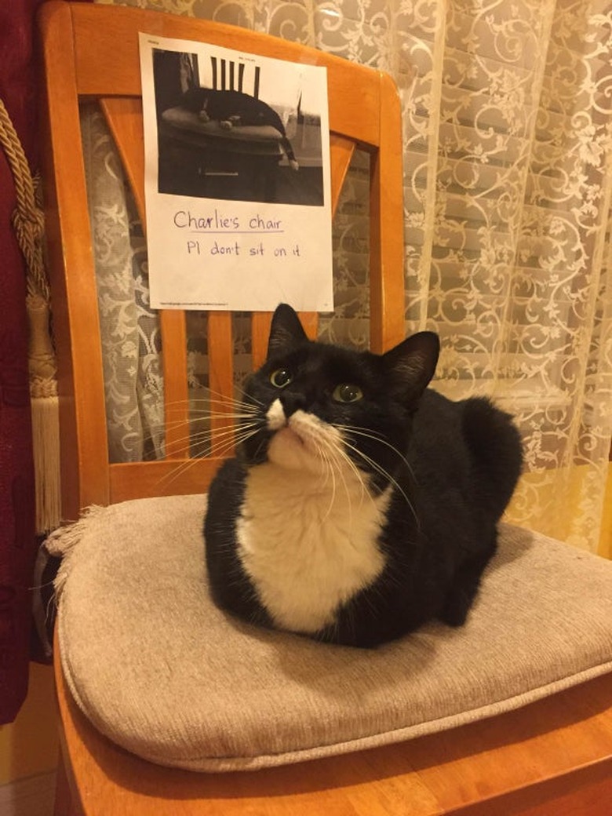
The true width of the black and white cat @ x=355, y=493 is 22.5 centimeters.
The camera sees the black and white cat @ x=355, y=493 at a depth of 67.3 centimeters.
